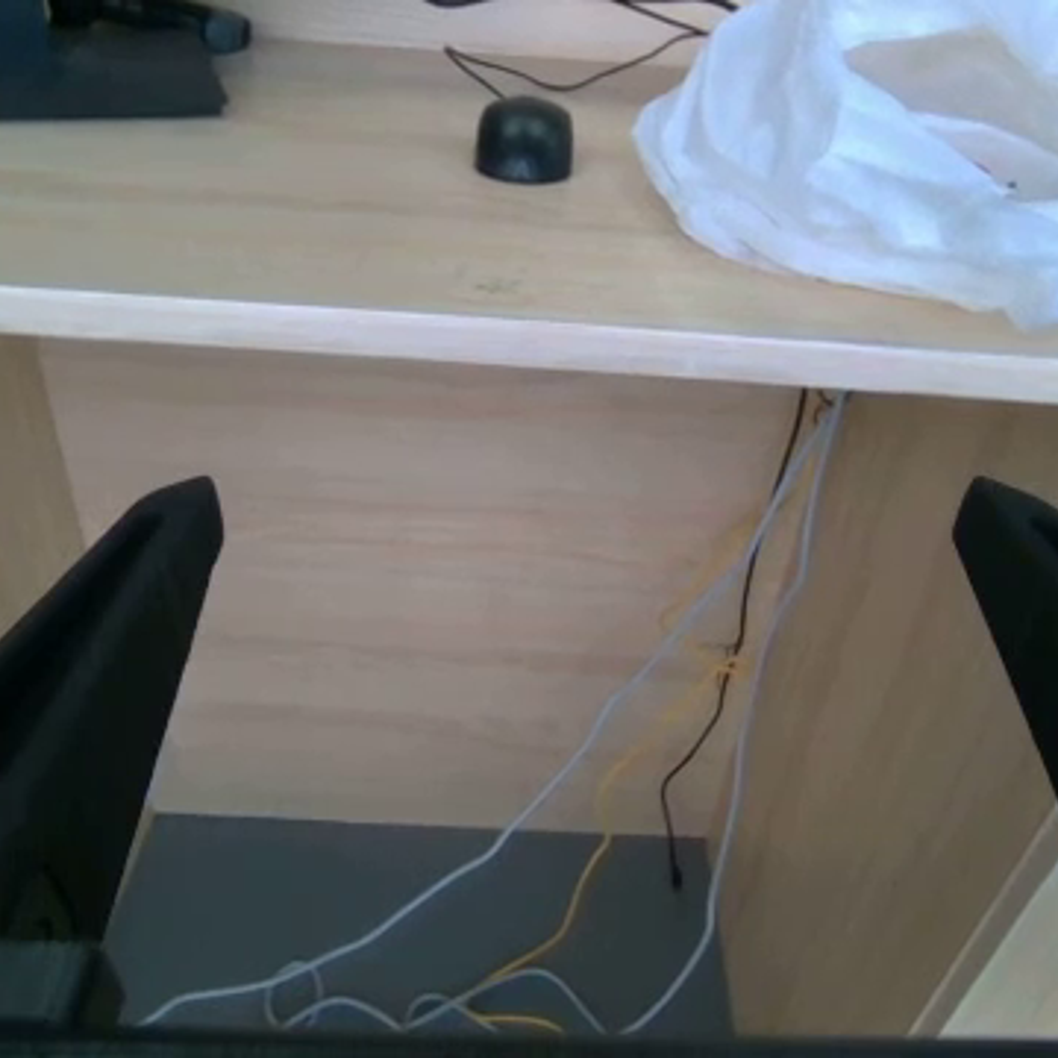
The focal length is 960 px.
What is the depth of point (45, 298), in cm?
35.9
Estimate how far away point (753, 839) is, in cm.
107.3
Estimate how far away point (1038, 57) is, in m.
0.505
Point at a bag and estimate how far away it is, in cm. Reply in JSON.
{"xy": [1018, 163], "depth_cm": 50.9}
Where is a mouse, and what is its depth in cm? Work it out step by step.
Position in the image: (521, 145)
Edges: (477, 141), (571, 141)
Size in the image = 571 - 477 = 94 px
True size ≈ 4.9 cm
Distance from the camera = focal length × true size / size in the image = 960 × 4.9 / 94 = 50.0 cm
